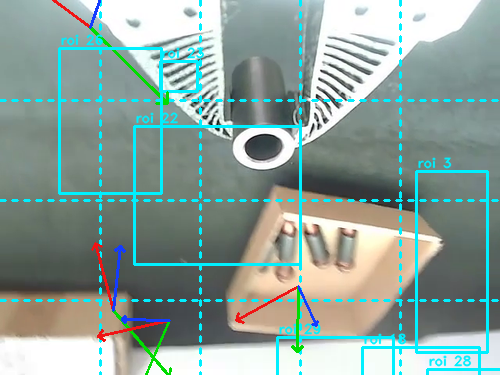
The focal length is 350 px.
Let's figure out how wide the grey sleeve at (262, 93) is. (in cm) 2.1 centimeters
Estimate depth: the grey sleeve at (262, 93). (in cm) 11.9 centimeters
